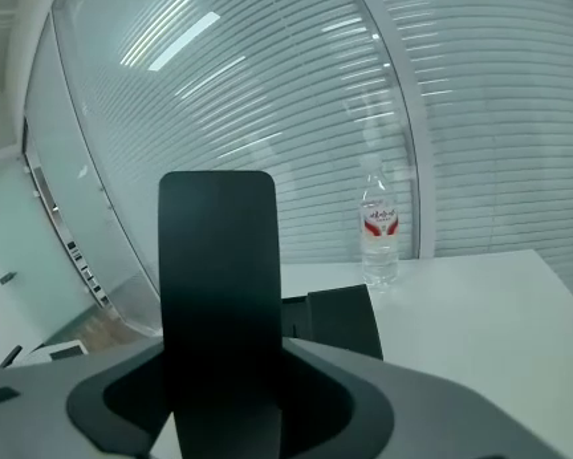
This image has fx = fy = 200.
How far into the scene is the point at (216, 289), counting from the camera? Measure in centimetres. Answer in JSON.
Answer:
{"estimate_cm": 7.3}
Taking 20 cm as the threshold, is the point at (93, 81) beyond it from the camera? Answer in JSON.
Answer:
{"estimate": true}
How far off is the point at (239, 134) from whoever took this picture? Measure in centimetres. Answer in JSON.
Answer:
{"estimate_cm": 45.0}
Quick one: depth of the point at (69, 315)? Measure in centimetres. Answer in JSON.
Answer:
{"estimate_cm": 141.0}
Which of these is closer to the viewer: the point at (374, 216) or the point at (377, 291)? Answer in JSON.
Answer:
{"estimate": "point at (374, 216)"}
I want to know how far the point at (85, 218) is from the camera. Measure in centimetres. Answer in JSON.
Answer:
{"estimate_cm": 85.5}
